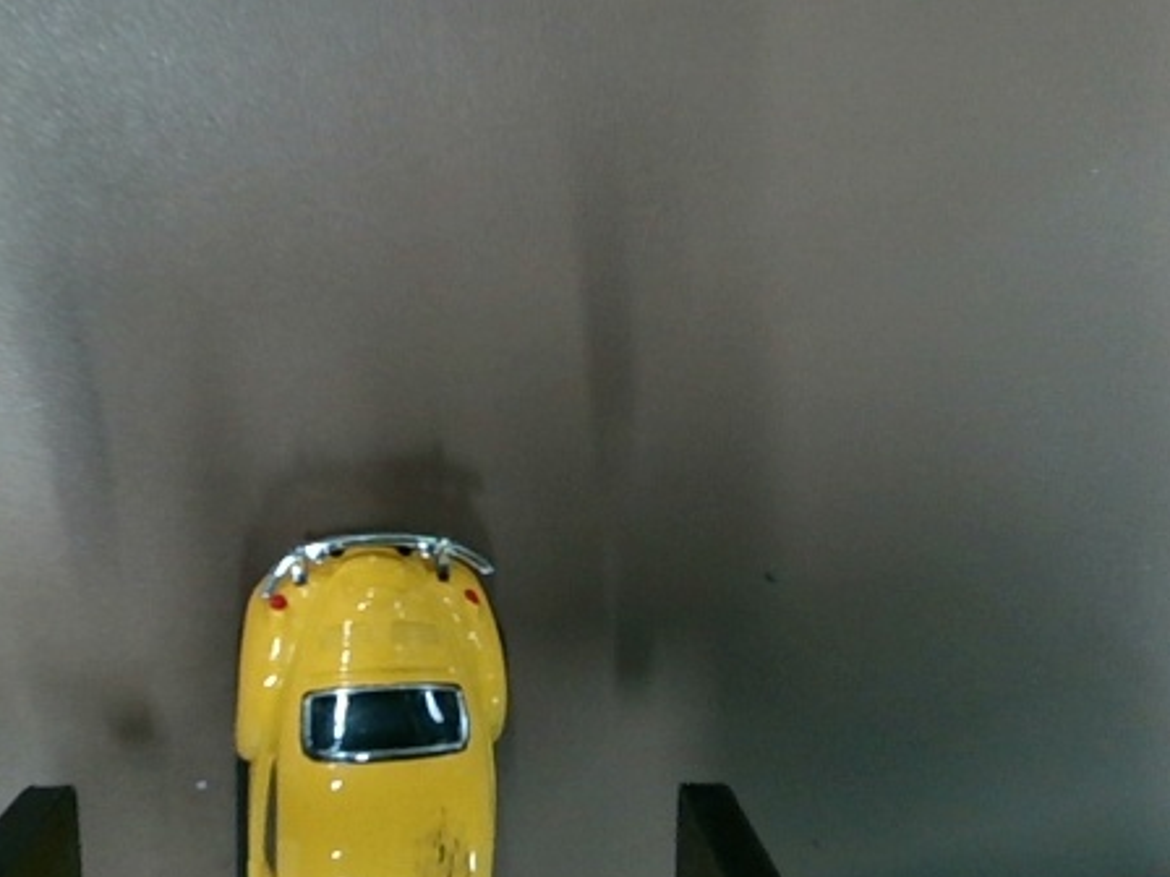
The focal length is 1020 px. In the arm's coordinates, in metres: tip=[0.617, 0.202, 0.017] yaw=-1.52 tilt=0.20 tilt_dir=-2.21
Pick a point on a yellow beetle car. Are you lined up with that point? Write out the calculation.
Yellow beetle car: at (372, 786)
Where the gripper would land: (380, 803)
Gap right in the picture ≈ -0.002 m
Gap up in the picture ≈ 0.013 m
Picture right, in the arm's axes = (cos(yaw), sin(yaw)) = (cos(-1.52), sin(-1.52)) = (0.051, -0.999)
Picture up, in the arm's axes = (-sin(yaw), cos(yaw)) = (0.999, 0.051)
Move = gap right × picture right + gap up × picture up = -0.002 × (0.051, -0.999) + 0.013 × (0.999, 0.051) = (0.013, 0.003) m
New position = tip + move = (0.617, 0.202) + (0.013, 0.003) = (0.630, 0.205) m
Distance to move = √(0.013² + 0.003²) = 0.013 m
Lined up (within 0.02 m)? 0.013 < 0.02, so yes
